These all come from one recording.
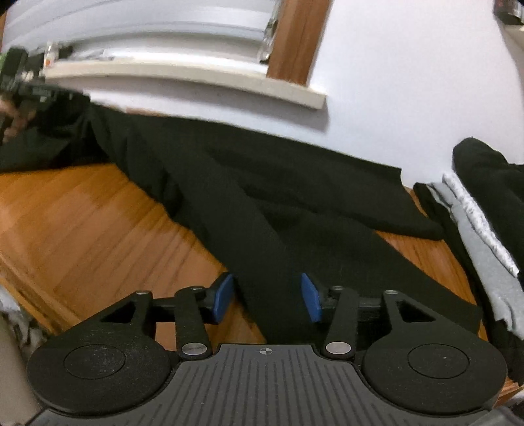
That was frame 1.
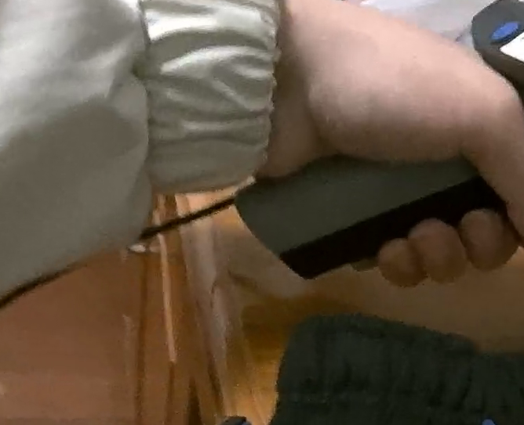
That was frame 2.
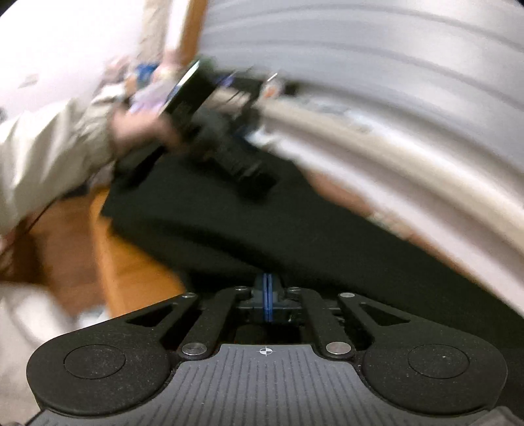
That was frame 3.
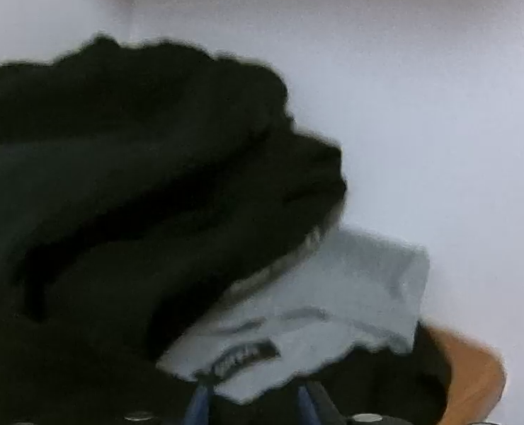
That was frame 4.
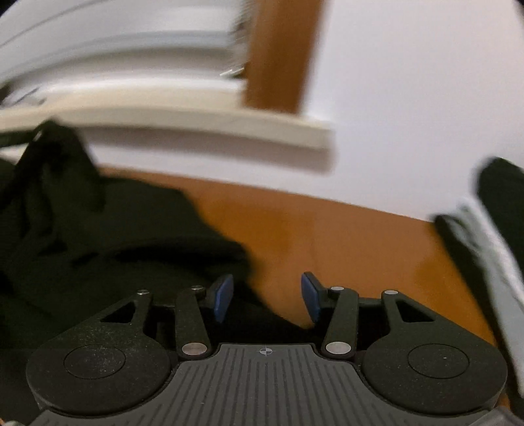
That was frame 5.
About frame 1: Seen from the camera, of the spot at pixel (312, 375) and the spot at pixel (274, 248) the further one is the spot at pixel (274, 248).
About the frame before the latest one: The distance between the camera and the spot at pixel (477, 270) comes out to 13.7 inches.
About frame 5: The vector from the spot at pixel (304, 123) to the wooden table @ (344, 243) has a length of 6.0 inches.
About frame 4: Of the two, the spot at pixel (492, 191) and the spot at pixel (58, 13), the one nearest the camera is the spot at pixel (492, 191).
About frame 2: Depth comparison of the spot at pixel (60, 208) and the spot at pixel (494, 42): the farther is the spot at pixel (494, 42).
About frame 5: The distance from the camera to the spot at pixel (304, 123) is 10.0 inches.
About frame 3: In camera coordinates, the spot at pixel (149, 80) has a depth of 39.9 inches.
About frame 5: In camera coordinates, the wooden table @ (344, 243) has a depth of 11.5 inches.
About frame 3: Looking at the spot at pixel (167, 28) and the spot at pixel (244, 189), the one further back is the spot at pixel (167, 28).
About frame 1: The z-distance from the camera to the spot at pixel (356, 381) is 1.7 inches.
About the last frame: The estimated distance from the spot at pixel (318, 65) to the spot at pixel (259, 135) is 4.2 inches.
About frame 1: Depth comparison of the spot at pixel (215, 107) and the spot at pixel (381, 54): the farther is the spot at pixel (215, 107).
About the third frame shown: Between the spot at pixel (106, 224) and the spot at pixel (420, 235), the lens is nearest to the spot at pixel (106, 224).
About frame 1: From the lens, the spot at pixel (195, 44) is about 17.4 inches away.
